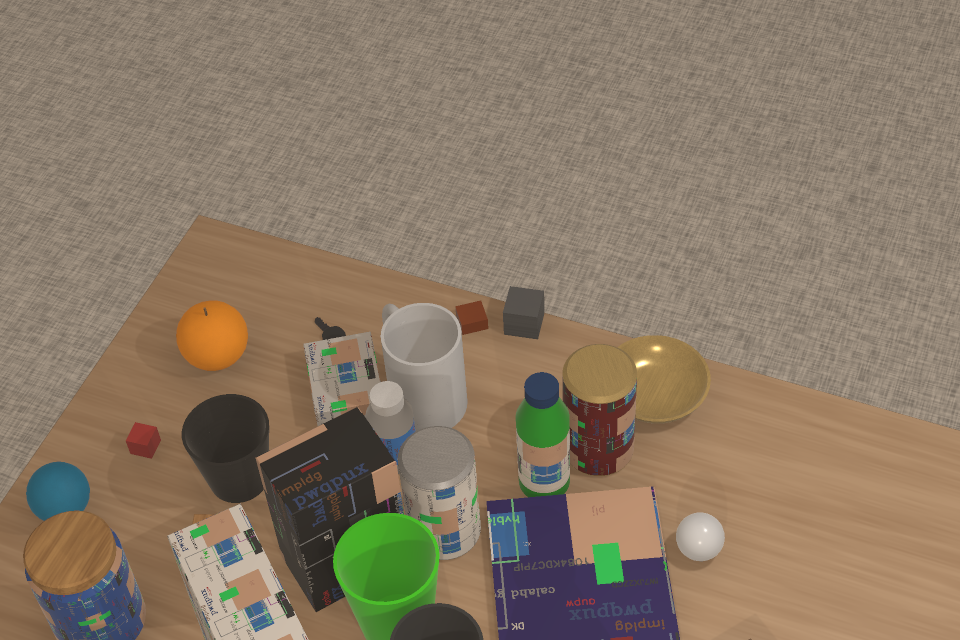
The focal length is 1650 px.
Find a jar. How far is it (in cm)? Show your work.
Position in the image: (83, 579)
Edges: (37, 600), (128, 563)
Apparent size = √((128 − 37)² + (600 − 563)²) = 98 px
True size ≈ 7.8 cm
Distance from the camera = focal length × true size ÷ apparent size = 1650 × 7.8 ÷ 98 = 131.3 cm
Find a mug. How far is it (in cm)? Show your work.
Position in the image: (424, 343)
Edges: (385, 368), (463, 362)
Apparent size = √((463 − 385)² + (368 − 362)²) = 78 px
True size ≈ 7.1 cm
Distance from the camera = focal length × true size ÷ apparent size = 1650 × 7.1 ÷ 78 = 150.2 cm
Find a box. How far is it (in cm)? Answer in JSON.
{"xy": [326, 496], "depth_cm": 134.2}
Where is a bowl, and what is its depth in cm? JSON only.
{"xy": [667, 378], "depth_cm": 159.6}
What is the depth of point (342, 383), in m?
1.582
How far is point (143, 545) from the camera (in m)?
1.509
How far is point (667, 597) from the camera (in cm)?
143.6
